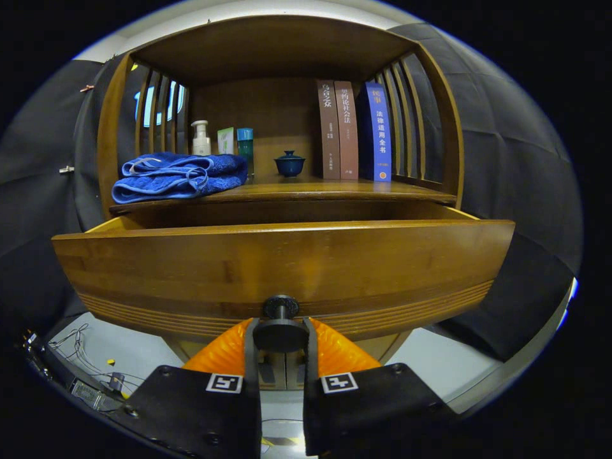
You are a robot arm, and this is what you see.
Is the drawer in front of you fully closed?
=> No, the drawer is pulled open.
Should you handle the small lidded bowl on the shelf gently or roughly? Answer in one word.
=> Gently
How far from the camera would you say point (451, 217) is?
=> Roughly 236 millimeters
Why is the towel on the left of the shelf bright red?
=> It isn't red; it's blue.
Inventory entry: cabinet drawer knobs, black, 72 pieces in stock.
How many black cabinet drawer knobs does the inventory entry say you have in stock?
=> 72 pieces
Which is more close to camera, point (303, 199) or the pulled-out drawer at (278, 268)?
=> The pulled-out drawer at (278, 268)
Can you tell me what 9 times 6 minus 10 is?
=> It's 44.
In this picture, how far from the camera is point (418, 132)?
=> Roughly 318 millimeters
